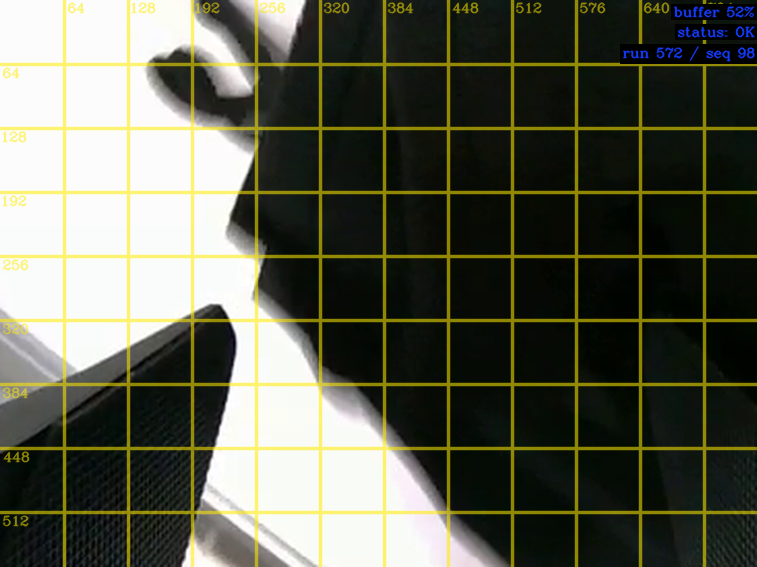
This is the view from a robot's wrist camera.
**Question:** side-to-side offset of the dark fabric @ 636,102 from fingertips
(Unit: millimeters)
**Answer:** 35 mm to the right

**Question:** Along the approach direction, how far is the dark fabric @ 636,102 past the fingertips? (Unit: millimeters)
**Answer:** approx. 25 mm

